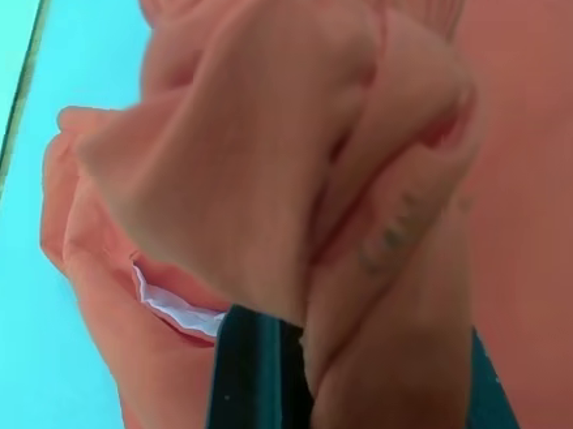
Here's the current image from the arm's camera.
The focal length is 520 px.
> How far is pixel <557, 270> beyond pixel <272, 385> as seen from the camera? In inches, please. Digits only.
5.2
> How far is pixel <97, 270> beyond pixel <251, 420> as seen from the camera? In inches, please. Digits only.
4.2
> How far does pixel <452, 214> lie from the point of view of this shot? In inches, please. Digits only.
2.4
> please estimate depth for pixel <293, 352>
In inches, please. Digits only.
2.6
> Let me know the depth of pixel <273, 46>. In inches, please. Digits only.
2.4
